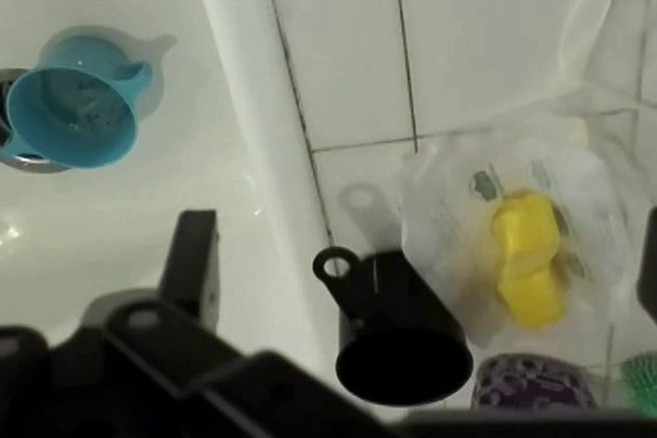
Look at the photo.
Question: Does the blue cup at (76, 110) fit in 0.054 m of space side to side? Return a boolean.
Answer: false

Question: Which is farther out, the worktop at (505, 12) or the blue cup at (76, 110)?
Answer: The blue cup sits farther back.

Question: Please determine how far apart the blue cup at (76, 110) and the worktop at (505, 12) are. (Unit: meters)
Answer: Estimated: 0.356 m.

